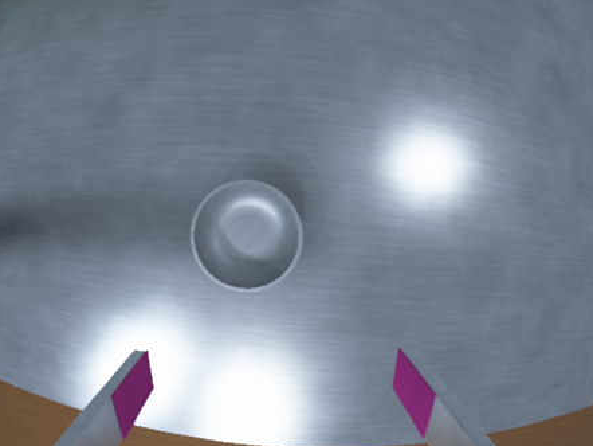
The depth of the bowl near 246,235 is 10.0 inches.
The picture puts the surface at 362,175 at a depth of 10.2 inches.
The 3D distance between the bowl near 246,235 and the surface at 311,4 comes to 8.3 inches.
